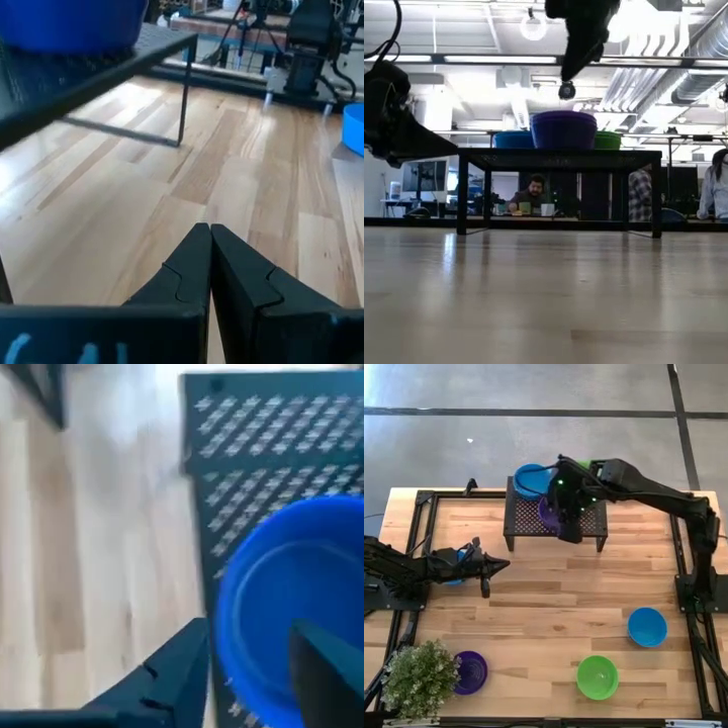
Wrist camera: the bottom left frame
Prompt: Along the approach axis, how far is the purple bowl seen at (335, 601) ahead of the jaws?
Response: Approx. 10.7 cm

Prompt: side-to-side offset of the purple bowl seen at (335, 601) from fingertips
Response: 6.2 cm right

